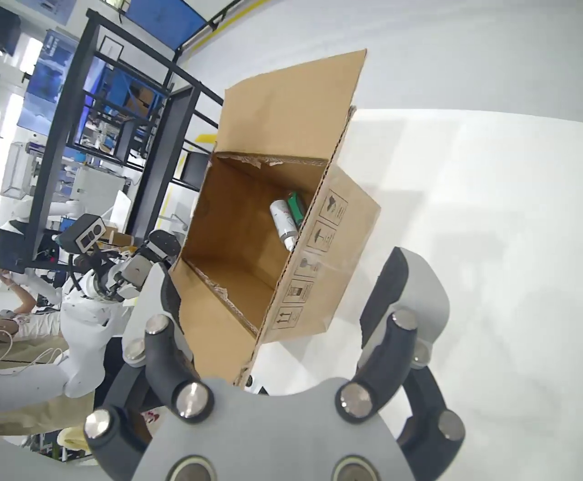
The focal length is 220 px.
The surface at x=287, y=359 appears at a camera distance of 0.43 metres.
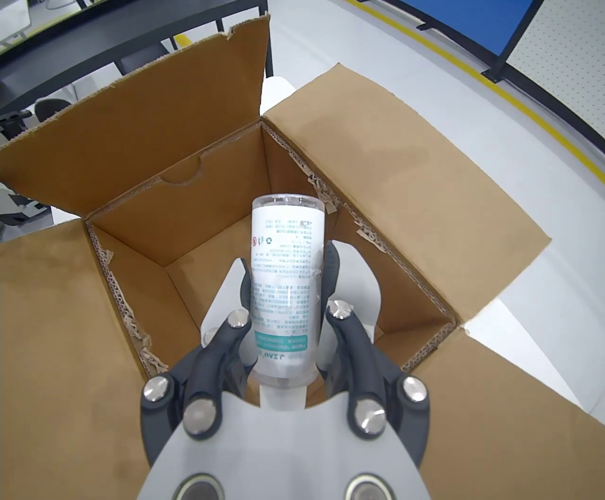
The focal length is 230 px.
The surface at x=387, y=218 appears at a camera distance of 0.21 metres.
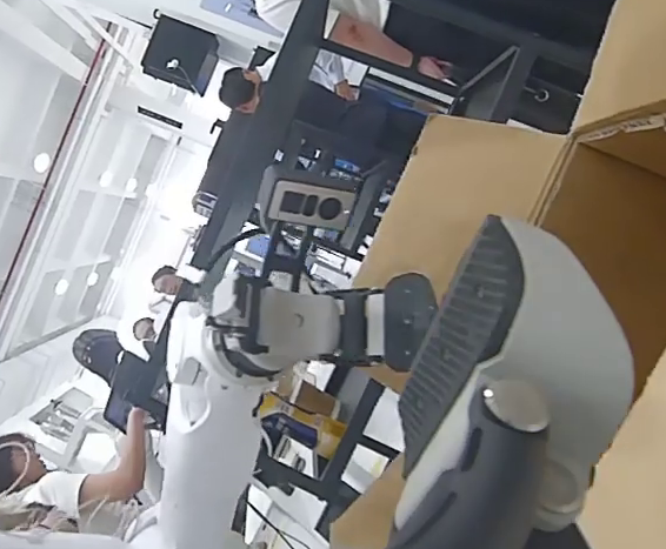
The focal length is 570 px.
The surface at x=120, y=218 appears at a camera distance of 6.23 metres.
